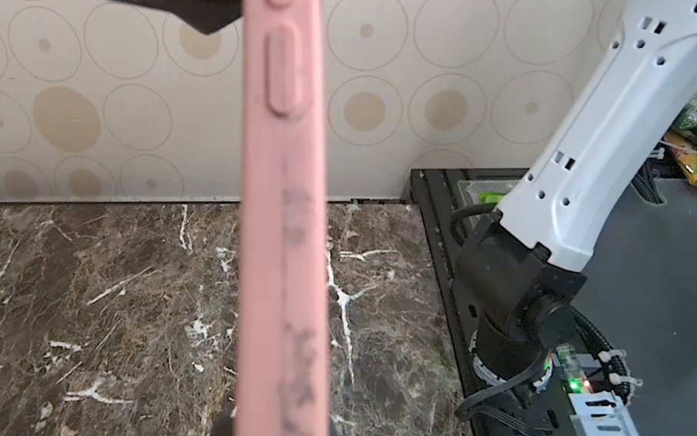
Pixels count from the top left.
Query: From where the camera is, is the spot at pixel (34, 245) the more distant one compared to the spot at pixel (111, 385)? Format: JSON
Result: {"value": true}
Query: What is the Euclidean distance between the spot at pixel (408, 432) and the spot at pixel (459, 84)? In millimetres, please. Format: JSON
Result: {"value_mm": 421}
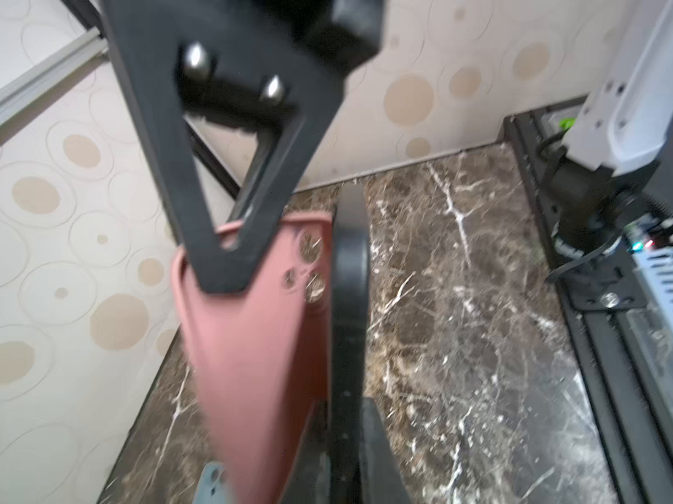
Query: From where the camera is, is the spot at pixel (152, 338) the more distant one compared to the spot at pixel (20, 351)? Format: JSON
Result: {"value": true}
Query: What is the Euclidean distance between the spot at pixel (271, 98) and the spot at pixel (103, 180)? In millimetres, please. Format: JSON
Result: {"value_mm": 669}
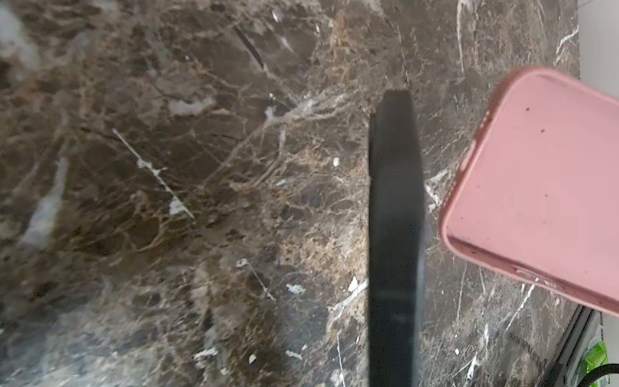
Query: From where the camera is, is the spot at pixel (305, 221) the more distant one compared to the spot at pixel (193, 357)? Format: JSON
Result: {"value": true}
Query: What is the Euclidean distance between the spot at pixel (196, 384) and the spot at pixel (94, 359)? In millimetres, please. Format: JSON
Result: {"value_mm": 34}
